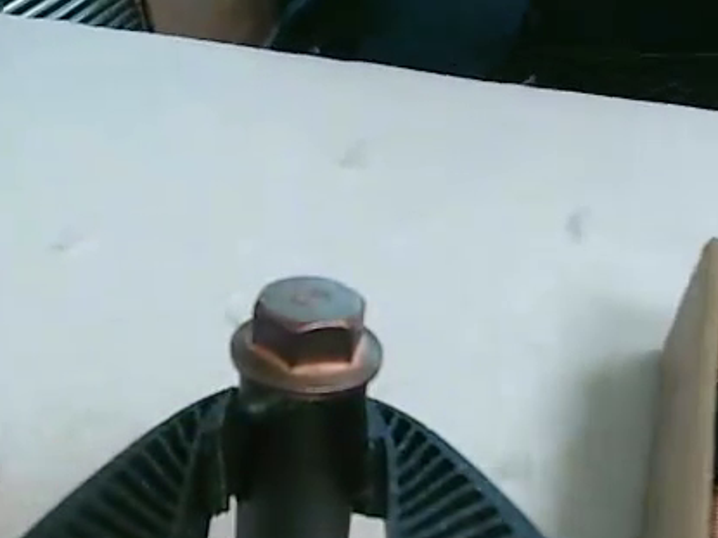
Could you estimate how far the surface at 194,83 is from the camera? It's 0.457 m away.
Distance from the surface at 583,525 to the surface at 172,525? About 0.179 m.
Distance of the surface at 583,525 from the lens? It's about 0.243 m away.
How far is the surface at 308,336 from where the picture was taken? Approximately 0.110 m.
